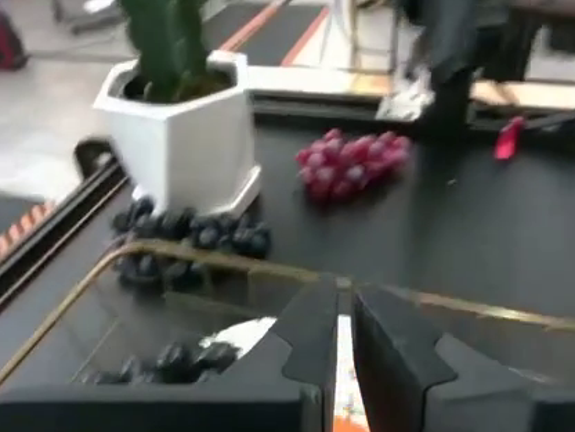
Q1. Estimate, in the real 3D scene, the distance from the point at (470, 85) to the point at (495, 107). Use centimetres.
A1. I'd say 6 centimetres.

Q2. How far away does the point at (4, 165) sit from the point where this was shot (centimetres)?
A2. About 233 centimetres from the camera.

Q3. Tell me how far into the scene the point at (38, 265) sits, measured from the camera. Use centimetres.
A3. Approximately 44 centimetres.

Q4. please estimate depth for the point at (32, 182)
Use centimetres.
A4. Roughly 218 centimetres.

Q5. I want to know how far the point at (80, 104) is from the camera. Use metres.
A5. About 2.83 metres.

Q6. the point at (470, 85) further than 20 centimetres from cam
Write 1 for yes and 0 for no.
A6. 1

